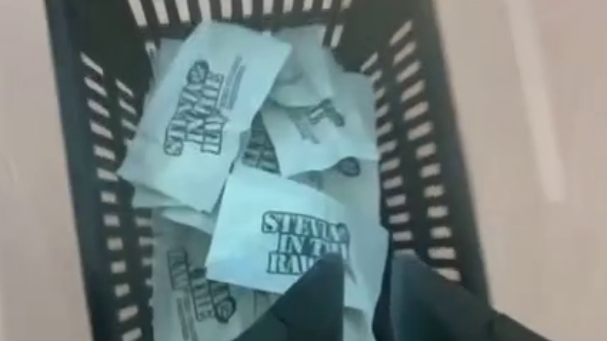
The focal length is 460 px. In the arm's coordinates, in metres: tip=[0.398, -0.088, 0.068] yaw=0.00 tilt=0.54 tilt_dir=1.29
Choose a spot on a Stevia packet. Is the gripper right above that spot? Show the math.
Stevia packet: pixel (280, 248)
Going straight down, the gripper lands at: (339, 284)
Gap right in the picture: about -0.018 m
Gap up in the picture: about 0.010 m
Picture right, in the arm's axes = (cos(yaw), sin(yaw)) = (cos(0.00), sin(0.00)) = (1.000, 0.000)
Picture up, in the arm's axes = (-sin(yaw), cos(yaw)) = (0.000, 1.000)
Move = gap right * picture right + gap up * picture up = -0.018 * (1.000, 0.000) + 0.010 * (0.000, 1.000) = (-0.018, 0.010) m
New position = tip + move = (0.398, -0.088) + (-0.018, 0.010) = (0.380, -0.078) m
Length of the move = sqrt((-0.018)^2 + 0.010^2) = 0.021 m
Lined up (within 0.02 m)? 0.021 >= 0.02, so no
